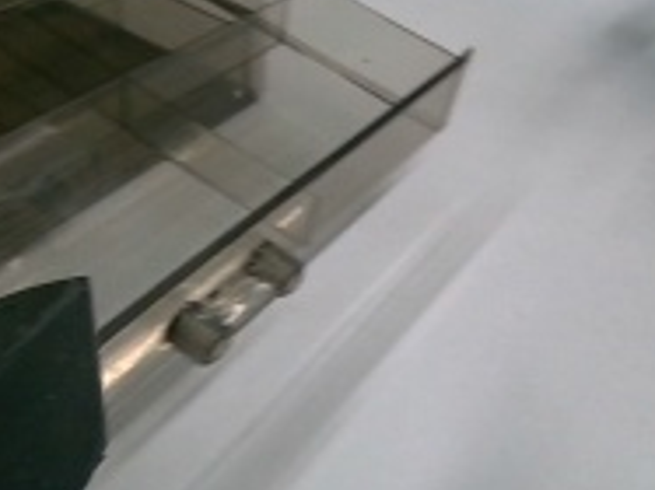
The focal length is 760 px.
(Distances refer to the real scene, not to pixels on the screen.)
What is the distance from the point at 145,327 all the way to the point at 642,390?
0.483 ft

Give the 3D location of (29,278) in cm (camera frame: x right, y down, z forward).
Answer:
(-8.6, 1.0, 22.8)

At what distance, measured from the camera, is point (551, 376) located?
219 millimetres

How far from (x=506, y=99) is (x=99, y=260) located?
185mm

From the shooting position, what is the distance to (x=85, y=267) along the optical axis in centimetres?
23.3

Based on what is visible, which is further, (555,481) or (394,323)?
(394,323)

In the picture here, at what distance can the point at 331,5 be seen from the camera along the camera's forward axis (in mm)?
248

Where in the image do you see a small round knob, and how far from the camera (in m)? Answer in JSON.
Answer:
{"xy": [204, 330], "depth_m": 0.158}

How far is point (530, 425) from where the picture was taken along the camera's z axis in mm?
205

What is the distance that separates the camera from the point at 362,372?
0.701ft

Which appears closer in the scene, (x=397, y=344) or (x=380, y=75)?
(x=397, y=344)

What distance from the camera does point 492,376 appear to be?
0.217 metres

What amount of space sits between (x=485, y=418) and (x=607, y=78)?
21.1 cm

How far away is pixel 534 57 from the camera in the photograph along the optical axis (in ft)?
1.166

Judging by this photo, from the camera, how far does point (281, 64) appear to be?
0.298m

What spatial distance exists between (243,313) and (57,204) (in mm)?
96

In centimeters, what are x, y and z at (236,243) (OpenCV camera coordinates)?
(-1.9, 0.0, 16.5)

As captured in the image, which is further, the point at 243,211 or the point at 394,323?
the point at 243,211
